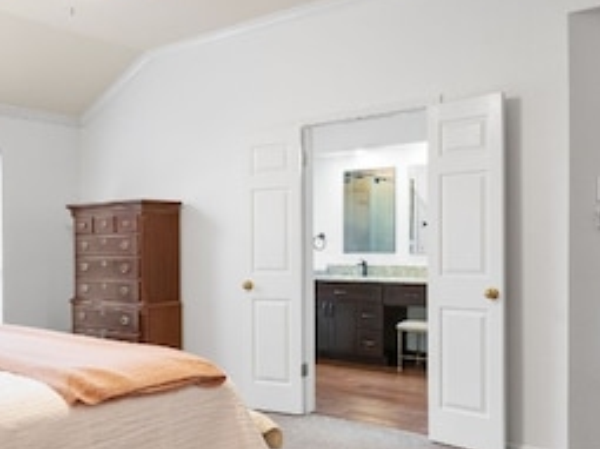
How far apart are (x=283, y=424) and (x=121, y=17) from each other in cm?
302

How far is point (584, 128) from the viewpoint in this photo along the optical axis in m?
4.00

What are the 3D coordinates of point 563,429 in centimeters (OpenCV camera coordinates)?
(134, 108, 392)

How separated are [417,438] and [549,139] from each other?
1.86m

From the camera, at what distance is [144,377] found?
78.0 inches

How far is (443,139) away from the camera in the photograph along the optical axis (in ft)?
14.1

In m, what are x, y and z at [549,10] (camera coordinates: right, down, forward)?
(1.28, -1.14, 4.03)

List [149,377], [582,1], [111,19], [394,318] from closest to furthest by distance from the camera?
[149,377] < [582,1] < [111,19] < [394,318]

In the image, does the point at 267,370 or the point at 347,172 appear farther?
the point at 347,172

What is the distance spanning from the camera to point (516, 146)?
4.14 meters

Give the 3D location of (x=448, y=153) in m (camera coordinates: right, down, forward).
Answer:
(0.82, -0.41, 4.27)

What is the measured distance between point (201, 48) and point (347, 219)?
2785mm

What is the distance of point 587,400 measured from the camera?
3943mm

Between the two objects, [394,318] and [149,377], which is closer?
[149,377]

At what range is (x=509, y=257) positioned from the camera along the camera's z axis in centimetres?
415

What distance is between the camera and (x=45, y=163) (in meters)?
5.82

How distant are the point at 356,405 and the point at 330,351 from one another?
1891 mm

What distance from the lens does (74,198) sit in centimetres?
607

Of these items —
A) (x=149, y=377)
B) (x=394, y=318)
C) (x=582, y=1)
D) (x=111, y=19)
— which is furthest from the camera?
(x=394, y=318)

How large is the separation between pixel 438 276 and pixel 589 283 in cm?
77

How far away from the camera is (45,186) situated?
19.1 ft

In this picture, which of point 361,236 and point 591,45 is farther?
point 361,236

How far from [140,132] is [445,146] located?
263 cm
